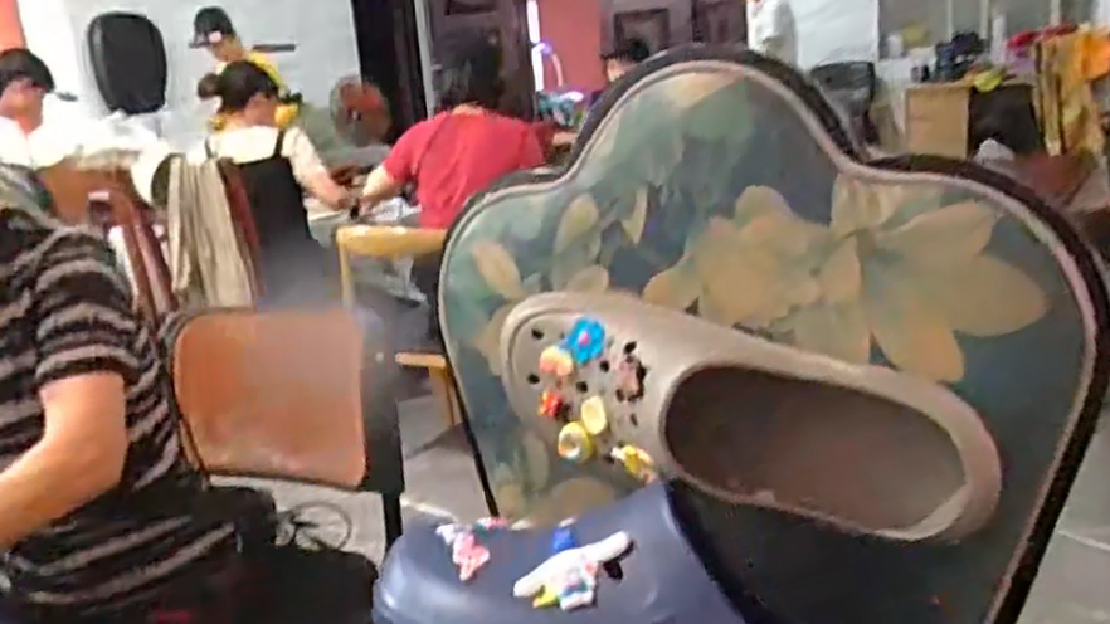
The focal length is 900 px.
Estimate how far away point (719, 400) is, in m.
0.46
